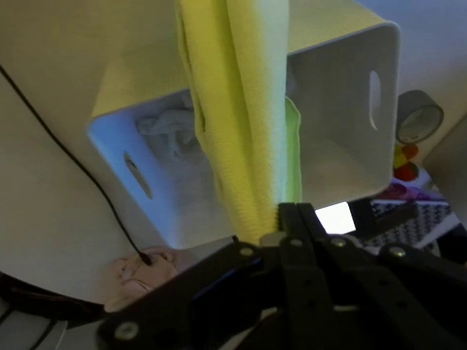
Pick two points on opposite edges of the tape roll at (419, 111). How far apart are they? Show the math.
Actual span ~ 10.1 cm
Edges: (418, 142), (422, 91)
Span in pixels = sqrt((422 - 418)**2 + (142 - 91)**2) = 51 px
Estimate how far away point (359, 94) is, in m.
0.555
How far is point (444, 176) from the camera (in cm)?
73.1
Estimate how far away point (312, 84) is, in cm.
60.5
